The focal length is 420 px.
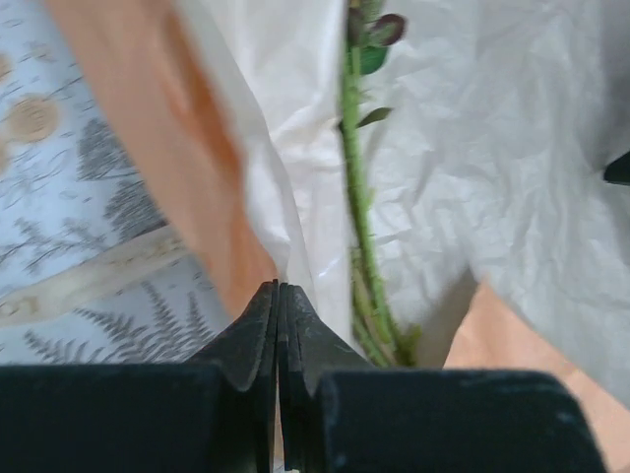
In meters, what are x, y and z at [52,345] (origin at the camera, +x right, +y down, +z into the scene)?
(-0.153, 0.064, 0.236)

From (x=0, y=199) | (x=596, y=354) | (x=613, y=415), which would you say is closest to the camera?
(x=0, y=199)

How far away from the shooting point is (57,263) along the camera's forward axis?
9.48 inches

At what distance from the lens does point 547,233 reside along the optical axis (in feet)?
1.002

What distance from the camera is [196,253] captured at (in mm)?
250

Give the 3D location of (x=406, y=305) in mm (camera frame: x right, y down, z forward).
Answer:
(59, 46, 280)

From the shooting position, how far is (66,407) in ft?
0.098

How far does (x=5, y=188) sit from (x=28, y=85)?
0.065 meters

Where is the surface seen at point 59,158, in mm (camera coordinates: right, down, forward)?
(-155, -47, 246)

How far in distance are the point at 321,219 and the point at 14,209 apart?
0.181m

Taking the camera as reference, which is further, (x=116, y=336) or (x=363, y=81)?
(x=363, y=81)

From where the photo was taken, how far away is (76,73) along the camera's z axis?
0.829 feet

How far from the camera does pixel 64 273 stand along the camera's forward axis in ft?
0.776

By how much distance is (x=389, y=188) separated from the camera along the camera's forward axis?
28.5 centimetres

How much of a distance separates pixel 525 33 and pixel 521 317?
0.205 meters

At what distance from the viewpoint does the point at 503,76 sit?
310 millimetres

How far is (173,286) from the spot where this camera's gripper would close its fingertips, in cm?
12.9

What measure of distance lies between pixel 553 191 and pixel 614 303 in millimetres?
90

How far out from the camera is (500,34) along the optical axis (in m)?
0.313

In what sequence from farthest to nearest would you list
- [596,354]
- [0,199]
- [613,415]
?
[596,354] → [613,415] → [0,199]

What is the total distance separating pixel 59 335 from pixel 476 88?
317 millimetres

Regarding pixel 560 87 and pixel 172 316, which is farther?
pixel 560 87

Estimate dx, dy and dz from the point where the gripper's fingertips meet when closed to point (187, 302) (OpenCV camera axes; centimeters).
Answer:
(-6.7, 2.0, 10.4)

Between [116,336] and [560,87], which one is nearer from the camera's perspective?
[116,336]

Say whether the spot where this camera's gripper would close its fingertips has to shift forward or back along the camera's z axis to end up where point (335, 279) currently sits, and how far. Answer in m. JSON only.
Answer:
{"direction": "forward", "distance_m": 0.095}

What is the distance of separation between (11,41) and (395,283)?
283mm

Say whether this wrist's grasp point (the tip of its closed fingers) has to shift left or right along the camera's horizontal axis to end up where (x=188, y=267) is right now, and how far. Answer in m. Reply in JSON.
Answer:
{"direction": "left", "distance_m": 0.067}
